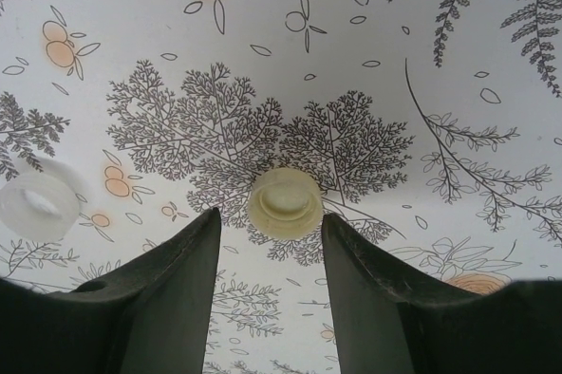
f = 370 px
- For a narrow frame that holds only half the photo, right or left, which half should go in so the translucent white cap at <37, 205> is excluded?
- right
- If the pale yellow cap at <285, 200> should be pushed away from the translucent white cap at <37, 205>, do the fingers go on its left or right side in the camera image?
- left
